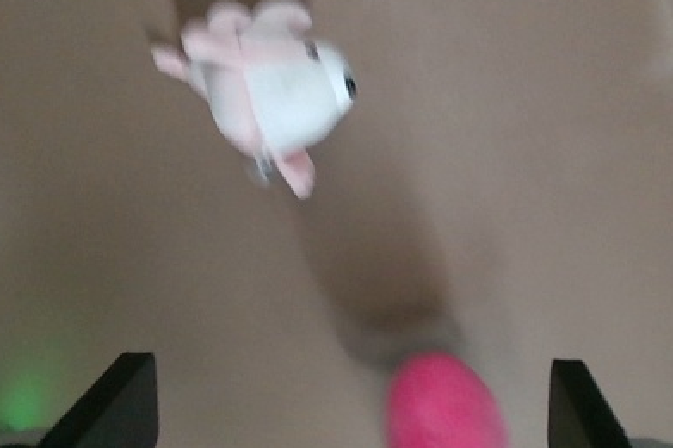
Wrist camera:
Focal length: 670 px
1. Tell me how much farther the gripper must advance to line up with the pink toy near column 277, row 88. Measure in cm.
34.7
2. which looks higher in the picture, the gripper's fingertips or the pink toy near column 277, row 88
the pink toy near column 277, row 88
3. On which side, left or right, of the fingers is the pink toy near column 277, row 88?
left
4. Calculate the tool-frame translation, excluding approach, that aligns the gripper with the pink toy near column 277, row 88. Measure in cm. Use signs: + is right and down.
[-7.9, -7.6]
